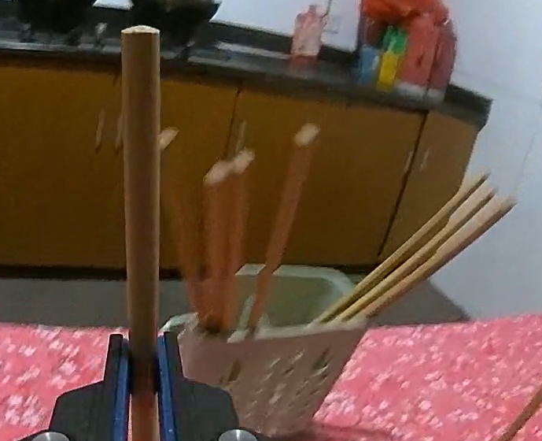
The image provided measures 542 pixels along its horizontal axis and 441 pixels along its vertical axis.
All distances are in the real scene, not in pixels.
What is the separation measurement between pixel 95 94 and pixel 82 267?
1.887ft

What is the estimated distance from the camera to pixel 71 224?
1401 mm

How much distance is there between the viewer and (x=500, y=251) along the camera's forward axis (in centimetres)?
191.3

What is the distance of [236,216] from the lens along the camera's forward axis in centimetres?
19.9

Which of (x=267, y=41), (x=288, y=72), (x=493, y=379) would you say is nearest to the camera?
(x=493, y=379)

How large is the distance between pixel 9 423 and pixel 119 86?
3.700 ft

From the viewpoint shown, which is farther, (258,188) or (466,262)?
(466,262)

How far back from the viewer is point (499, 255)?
6.313 ft

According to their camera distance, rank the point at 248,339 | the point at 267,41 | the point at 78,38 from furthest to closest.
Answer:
the point at 267,41 > the point at 78,38 > the point at 248,339

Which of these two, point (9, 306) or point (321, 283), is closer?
point (321, 283)

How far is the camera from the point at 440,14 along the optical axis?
2019 millimetres

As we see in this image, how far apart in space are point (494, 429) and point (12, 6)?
6.072ft

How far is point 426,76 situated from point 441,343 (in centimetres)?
166.1

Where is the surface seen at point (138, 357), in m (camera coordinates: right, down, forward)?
(-0.029, 0.032, 0.105)

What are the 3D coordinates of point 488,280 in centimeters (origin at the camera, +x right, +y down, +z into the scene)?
(96.7, 24.9, 196.1)

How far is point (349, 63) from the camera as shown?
87.72 inches

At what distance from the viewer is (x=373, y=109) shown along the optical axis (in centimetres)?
170.3

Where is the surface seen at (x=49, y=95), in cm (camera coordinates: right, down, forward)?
(-58.9, -34.8, 119.5)

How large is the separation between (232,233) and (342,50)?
2169mm

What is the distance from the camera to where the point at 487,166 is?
78.38 inches

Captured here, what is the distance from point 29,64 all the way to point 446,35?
1733 mm

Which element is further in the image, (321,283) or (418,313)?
(418,313)

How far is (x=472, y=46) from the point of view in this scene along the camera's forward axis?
2.024 meters
